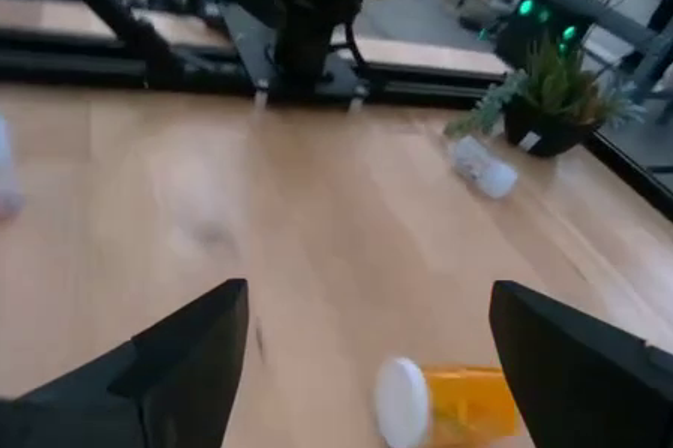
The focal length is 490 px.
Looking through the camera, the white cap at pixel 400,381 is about 10 inches away.
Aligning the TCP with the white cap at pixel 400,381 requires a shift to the right.
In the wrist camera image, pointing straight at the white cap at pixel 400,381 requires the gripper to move down.
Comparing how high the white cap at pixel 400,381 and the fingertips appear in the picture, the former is lower.
